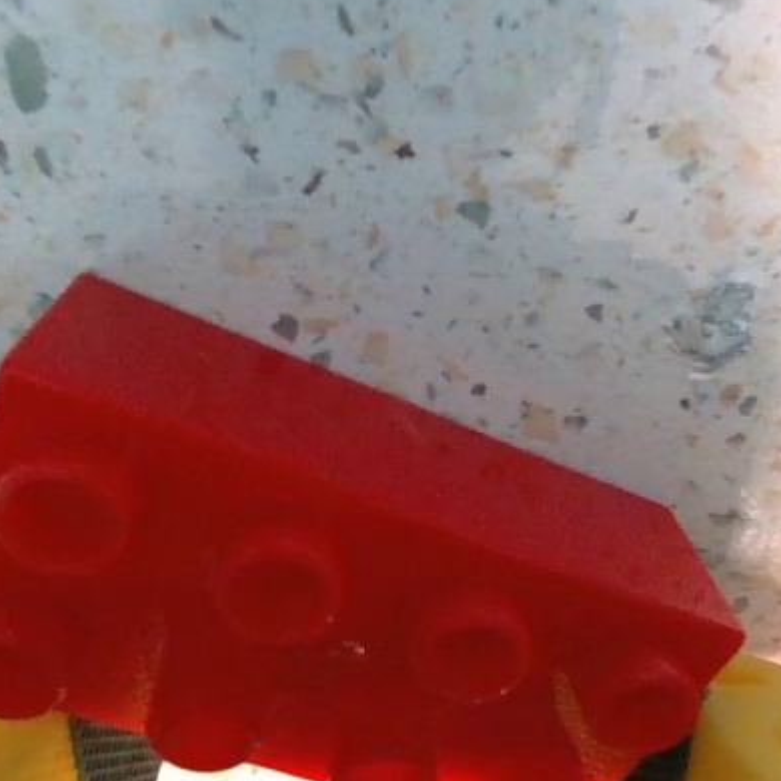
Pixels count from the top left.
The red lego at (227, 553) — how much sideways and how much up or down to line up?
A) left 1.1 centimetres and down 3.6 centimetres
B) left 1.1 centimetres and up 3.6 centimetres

B

